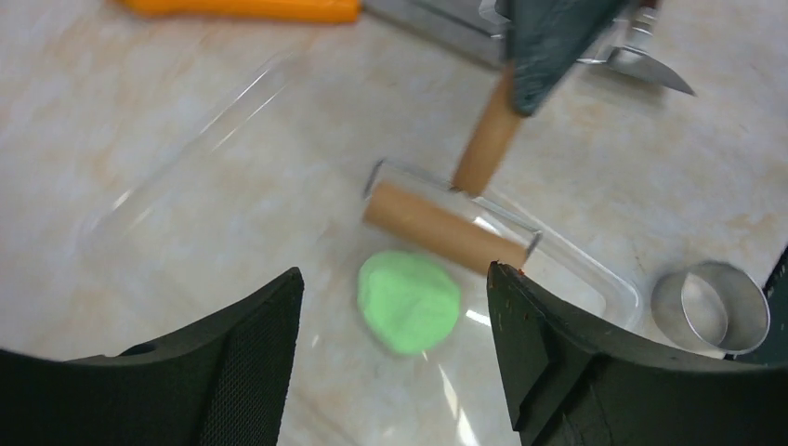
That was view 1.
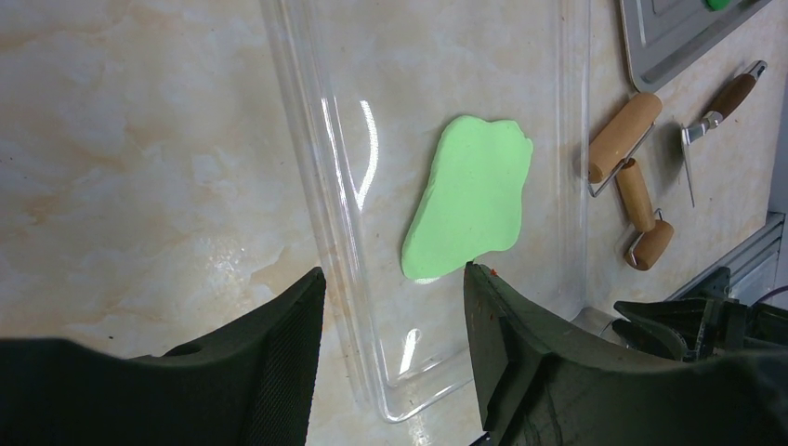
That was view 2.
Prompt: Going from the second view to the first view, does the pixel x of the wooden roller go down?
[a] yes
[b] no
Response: [a] yes

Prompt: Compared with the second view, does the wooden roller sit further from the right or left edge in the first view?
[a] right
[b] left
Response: [a] right

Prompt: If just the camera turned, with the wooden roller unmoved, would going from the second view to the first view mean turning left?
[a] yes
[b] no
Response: [b] no

